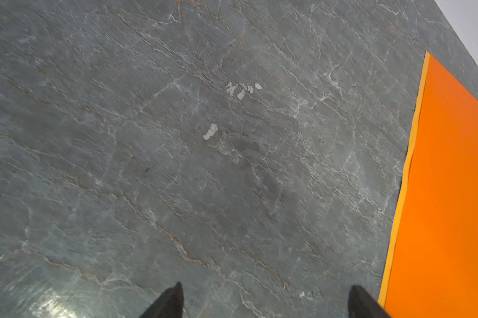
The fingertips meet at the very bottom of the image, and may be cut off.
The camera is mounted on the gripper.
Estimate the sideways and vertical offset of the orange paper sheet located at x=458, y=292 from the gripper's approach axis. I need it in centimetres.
right by 25.1; down by 16.7
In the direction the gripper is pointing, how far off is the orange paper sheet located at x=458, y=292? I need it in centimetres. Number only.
12.7
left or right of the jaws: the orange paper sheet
right
